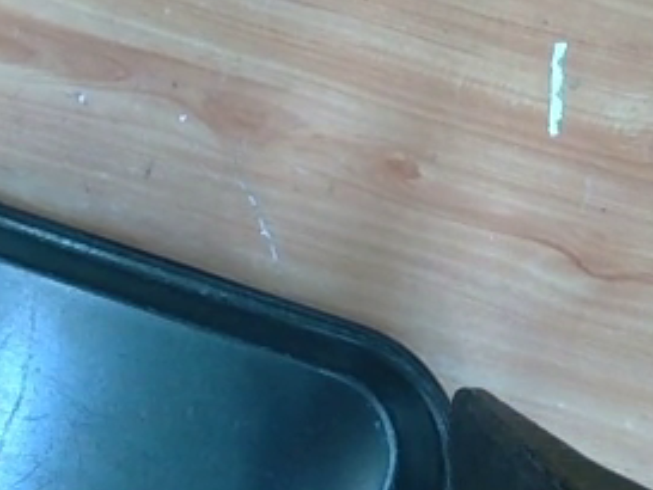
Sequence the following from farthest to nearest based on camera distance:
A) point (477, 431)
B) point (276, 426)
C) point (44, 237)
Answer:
1. point (276, 426)
2. point (44, 237)
3. point (477, 431)

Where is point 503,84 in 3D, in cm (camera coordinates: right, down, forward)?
(4.9, -4.4, 26.5)

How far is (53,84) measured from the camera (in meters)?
0.26

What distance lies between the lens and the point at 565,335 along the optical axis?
0.26m

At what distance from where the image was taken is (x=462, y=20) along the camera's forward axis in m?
0.27

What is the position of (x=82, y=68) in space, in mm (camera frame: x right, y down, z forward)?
(-70, -50, 263)

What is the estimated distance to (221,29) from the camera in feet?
0.87

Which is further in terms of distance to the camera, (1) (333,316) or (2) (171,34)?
(2) (171,34)

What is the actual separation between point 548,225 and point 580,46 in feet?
0.17

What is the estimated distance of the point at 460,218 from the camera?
0.863 ft

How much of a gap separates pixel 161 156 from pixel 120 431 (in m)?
0.08

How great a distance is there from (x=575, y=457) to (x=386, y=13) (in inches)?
6.97

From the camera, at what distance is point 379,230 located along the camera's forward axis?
262 mm

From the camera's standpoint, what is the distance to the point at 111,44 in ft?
0.86

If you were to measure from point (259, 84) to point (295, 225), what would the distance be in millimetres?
41

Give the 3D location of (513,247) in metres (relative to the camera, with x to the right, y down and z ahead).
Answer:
(0.051, 0.001, 0.263)

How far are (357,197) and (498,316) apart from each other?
51 mm

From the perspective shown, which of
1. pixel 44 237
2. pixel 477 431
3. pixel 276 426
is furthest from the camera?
pixel 276 426

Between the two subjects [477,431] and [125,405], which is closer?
[477,431]

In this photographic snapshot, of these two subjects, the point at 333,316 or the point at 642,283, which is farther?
the point at 642,283

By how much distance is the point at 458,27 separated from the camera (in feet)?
0.87

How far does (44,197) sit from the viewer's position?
261mm

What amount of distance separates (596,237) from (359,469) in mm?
92
